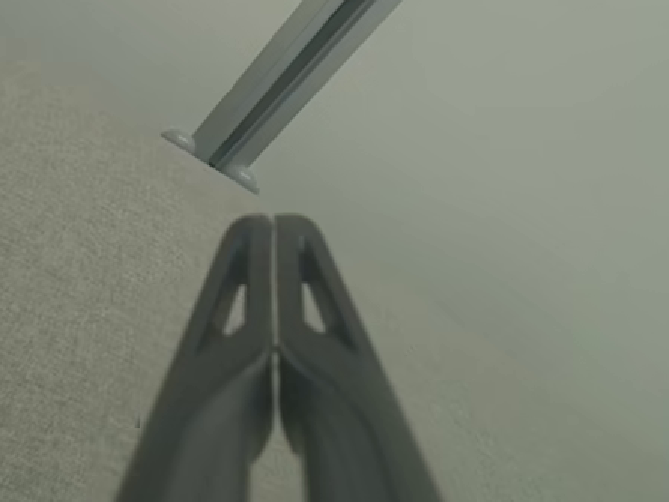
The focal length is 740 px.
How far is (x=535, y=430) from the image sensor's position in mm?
493

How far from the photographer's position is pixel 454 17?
69.2 cm

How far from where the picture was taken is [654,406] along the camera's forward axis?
3.345 feet

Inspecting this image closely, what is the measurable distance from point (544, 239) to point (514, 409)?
1.284 feet

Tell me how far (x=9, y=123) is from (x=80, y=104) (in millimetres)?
76

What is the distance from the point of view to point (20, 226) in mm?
278

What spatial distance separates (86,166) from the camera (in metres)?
0.342

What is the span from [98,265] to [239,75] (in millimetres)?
440

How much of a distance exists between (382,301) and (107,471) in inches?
10.36

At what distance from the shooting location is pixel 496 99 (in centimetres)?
74.5

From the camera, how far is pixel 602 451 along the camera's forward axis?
0.563 meters

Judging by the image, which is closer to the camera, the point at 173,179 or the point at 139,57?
the point at 173,179

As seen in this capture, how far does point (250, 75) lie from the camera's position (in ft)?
2.294

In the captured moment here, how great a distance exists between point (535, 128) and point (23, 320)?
2.054 ft

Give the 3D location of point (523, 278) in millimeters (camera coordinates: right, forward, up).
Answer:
(218, 880, -29)

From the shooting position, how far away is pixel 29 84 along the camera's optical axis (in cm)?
36.5

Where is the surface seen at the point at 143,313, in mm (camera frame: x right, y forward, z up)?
(-76, 292, -24)

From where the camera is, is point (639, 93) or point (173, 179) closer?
point (173, 179)

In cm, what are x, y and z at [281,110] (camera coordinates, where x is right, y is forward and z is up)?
(-5.3, 73.2, 14.4)

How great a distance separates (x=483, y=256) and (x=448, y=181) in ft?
0.366
